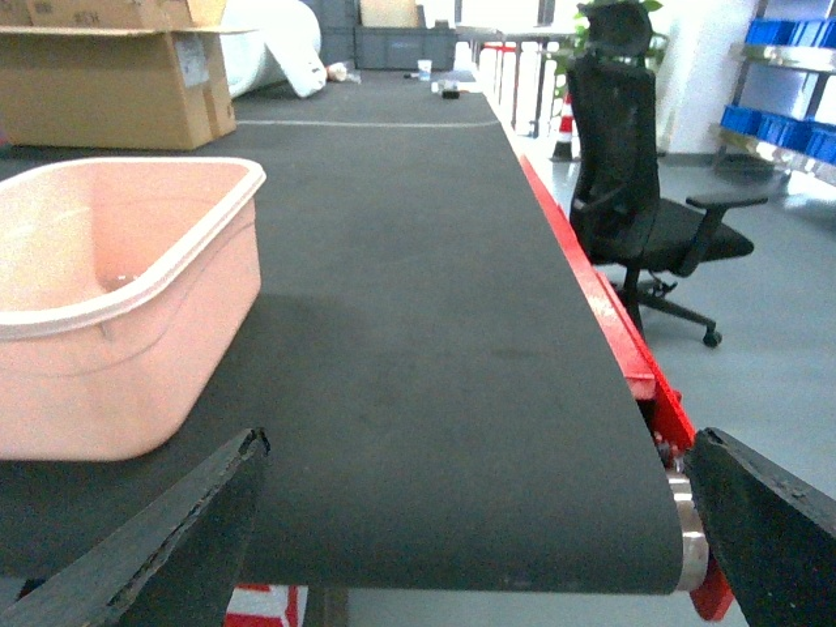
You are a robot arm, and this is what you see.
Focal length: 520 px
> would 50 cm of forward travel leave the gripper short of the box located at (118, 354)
Nope.
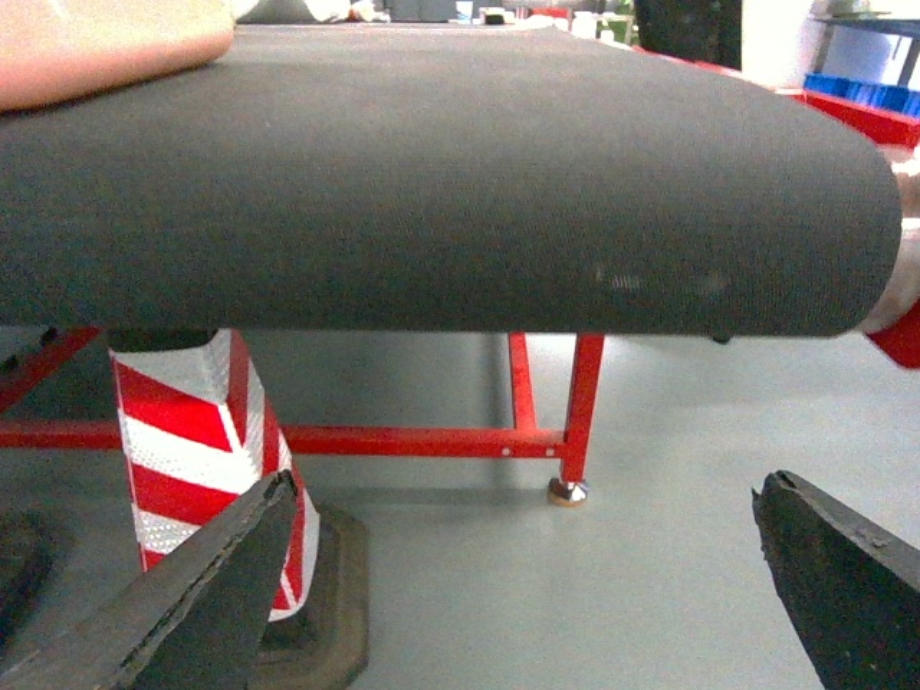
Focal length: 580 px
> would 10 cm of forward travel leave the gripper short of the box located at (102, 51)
Yep.
